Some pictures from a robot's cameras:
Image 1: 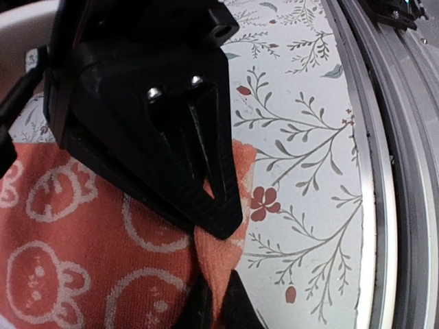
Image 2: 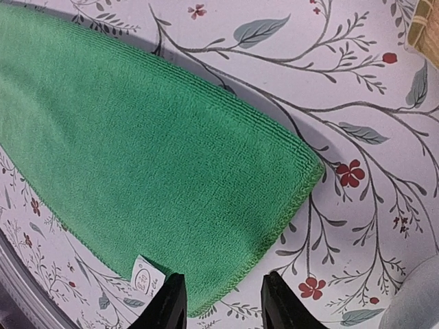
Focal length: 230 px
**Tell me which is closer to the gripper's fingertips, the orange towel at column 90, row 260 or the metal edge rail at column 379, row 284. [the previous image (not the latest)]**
The orange towel.

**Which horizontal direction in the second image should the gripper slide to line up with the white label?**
Left.

